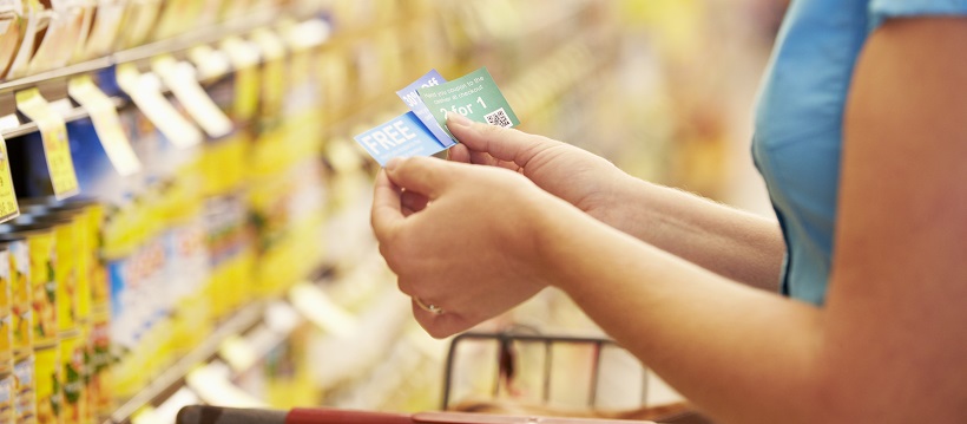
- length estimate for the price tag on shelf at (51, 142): 9.0cm.
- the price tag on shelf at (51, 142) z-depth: 134.7cm.
